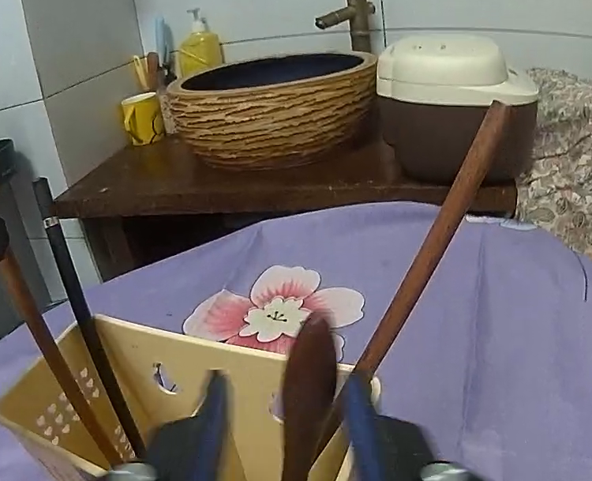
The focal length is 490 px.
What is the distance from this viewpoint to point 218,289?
481mm

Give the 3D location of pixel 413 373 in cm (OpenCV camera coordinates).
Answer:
(9.0, 10.2, 35.6)

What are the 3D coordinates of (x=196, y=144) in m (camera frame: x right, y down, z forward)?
(-0.164, -0.160, 0.790)

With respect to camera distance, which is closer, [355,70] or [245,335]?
[245,335]

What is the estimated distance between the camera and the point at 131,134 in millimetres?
1021

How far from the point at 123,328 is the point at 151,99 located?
91.7cm

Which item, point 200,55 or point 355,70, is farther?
point 200,55

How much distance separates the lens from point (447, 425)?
31.0cm

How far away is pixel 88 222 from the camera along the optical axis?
929mm

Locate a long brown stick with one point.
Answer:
(436, 241)

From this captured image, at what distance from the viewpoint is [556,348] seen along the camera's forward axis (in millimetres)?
351

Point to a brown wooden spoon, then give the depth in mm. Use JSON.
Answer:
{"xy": [306, 383], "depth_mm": 121}

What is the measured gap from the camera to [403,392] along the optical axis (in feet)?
1.123

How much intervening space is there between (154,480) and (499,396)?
1.023 ft

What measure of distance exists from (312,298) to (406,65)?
0.337m

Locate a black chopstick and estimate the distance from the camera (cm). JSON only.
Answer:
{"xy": [85, 328], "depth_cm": 20.2}

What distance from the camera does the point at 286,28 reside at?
1040mm

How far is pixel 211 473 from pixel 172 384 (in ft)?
0.451

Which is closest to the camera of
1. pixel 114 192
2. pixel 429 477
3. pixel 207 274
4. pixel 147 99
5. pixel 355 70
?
pixel 429 477

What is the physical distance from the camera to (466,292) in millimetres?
428
